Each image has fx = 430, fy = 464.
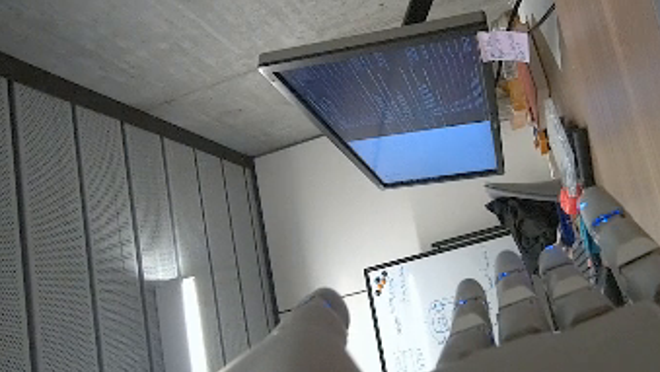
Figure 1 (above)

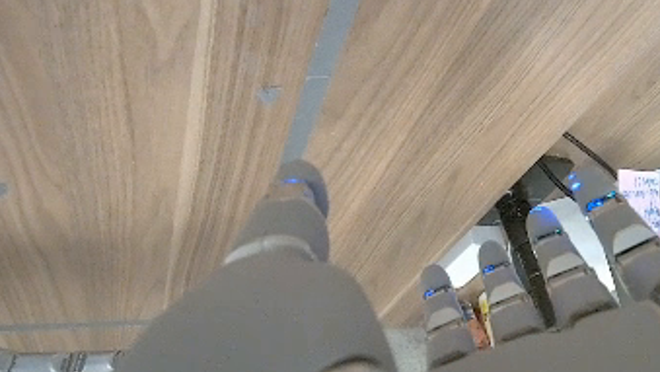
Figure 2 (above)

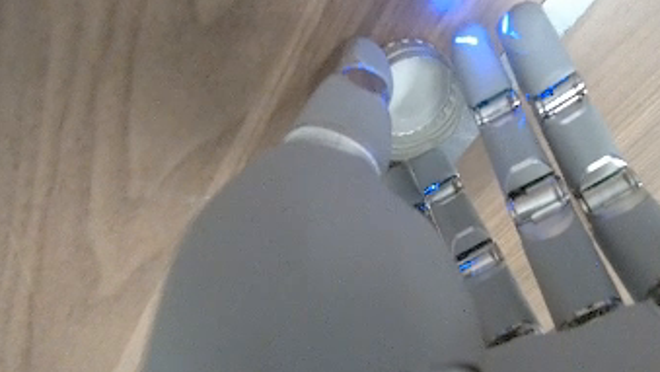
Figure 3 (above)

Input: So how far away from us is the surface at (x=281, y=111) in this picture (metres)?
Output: 0.16 m
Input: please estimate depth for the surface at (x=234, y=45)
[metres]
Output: 0.14 m
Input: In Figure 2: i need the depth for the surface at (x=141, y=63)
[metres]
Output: 0.33 m
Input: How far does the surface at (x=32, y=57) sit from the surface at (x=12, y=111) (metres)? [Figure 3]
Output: 0.02 m
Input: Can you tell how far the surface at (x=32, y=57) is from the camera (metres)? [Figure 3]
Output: 0.14 m
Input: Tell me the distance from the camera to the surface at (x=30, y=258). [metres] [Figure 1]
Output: 1.63 m
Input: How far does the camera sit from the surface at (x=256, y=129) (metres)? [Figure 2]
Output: 0.39 m
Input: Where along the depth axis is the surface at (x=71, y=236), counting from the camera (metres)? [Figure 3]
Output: 0.19 m
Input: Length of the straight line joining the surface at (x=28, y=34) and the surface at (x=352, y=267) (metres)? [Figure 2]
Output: 0.40 m
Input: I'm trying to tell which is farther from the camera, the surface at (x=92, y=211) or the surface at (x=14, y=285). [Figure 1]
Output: The surface at (x=92, y=211)
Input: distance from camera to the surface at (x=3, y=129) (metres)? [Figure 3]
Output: 0.15 m
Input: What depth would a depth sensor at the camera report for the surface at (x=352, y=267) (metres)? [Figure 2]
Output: 0.60 m
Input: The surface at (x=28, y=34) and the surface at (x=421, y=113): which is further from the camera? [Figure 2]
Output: The surface at (x=421, y=113)
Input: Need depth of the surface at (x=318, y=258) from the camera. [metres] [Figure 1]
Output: 2.66 m
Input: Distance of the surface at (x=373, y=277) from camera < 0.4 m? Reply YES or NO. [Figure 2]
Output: NO
